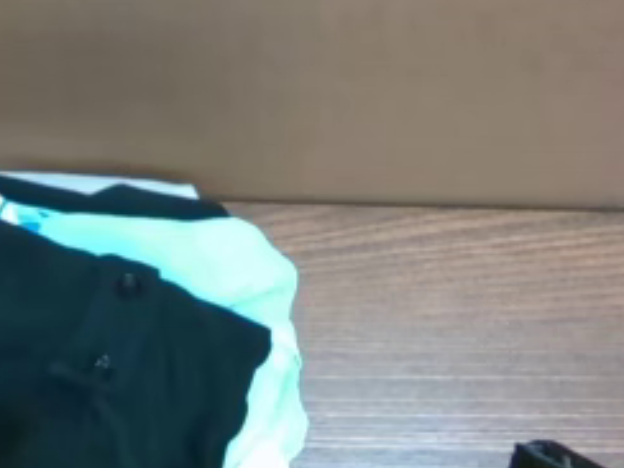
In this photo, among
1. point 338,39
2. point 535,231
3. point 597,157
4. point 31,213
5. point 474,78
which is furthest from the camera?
point 535,231

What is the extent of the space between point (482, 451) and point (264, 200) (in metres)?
0.206

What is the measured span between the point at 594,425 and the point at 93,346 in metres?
0.344

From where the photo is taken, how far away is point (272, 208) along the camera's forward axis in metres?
0.588

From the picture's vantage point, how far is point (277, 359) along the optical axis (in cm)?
42.9

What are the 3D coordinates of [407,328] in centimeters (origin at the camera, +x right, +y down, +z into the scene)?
(5.8, 6.0, 56.7)

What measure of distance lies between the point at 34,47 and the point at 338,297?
10.32 inches

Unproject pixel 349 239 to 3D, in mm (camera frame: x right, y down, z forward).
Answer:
(22, 3, 589)

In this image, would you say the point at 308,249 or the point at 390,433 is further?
the point at 308,249

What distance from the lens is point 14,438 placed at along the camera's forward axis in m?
0.319

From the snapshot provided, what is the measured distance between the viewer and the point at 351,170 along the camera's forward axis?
0.561 m

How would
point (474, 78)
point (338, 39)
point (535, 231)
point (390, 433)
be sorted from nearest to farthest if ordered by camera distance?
point (338, 39) → point (474, 78) → point (390, 433) → point (535, 231)

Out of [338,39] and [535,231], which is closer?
[338,39]

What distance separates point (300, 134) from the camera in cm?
51.5

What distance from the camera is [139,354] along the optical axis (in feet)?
1.147

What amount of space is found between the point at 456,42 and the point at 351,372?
0.214 m

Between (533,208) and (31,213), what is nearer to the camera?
(31,213)

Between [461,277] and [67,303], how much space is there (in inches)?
12.45

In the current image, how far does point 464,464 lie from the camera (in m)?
0.534

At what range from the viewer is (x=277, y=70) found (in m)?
0.452

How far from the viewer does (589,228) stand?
62.7 centimetres

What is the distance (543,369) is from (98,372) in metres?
0.327

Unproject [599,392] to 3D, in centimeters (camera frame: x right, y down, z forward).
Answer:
(17.1, 9.6, 57.2)
